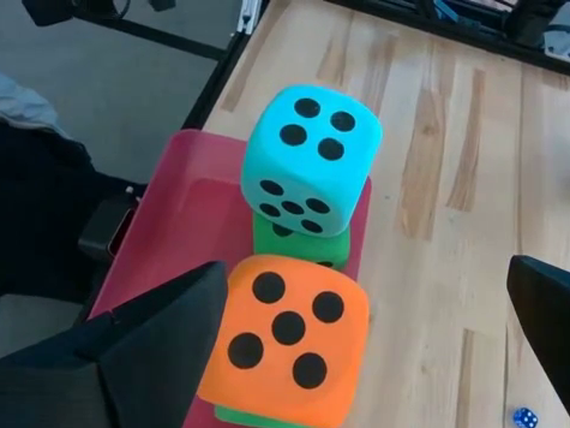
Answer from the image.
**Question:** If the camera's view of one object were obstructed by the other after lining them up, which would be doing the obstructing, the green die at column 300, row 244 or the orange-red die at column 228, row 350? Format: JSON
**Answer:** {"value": "the orange-red die"}

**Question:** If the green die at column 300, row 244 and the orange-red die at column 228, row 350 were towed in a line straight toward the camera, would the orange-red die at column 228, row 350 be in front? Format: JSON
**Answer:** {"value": "yes"}

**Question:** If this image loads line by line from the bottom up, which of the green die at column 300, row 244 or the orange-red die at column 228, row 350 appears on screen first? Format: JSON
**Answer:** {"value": "the orange-red die"}

